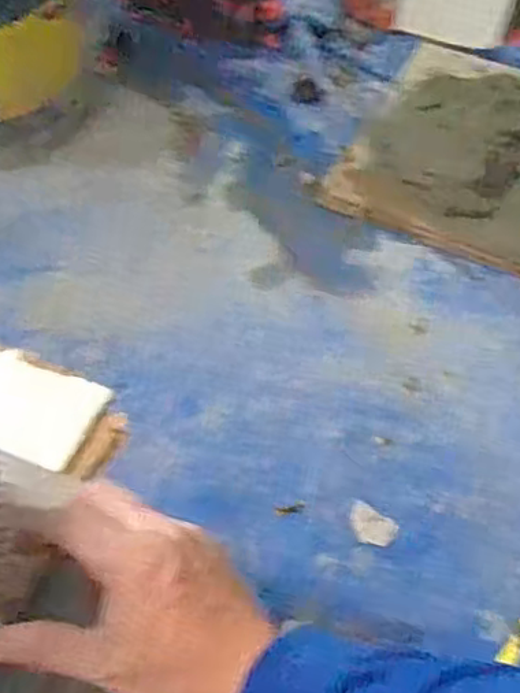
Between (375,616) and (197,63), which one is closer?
(375,616)

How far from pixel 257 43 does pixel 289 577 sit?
2.585 ft

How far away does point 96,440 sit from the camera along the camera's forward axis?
0.474 meters

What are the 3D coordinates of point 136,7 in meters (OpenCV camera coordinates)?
(-0.178, -0.484, 1.197)

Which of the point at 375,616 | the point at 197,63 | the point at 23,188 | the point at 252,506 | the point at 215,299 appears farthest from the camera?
the point at 197,63

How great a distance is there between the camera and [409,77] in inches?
43.25

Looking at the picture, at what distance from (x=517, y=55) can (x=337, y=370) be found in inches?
24.11

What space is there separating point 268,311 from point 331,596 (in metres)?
0.338

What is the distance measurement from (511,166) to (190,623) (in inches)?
30.37

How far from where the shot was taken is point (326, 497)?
0.737 m

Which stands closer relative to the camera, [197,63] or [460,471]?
[460,471]

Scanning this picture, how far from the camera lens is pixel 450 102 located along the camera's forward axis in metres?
0.994

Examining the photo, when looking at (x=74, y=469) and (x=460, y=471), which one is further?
(x=460, y=471)

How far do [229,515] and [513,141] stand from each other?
575 millimetres

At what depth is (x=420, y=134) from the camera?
98.8 cm

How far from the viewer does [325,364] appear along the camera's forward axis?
0.843 m

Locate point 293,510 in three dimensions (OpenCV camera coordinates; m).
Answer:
(0.031, 0.150, 0.727)

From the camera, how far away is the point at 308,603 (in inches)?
26.13

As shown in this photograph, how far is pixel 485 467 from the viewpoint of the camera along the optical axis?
0.744 meters

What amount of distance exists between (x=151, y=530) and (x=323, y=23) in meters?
0.975

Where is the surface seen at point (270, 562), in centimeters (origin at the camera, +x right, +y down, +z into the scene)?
(0.9, 18.8, 68.9)

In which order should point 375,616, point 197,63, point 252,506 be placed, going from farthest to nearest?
point 197,63 > point 252,506 > point 375,616

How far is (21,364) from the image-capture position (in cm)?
49.9
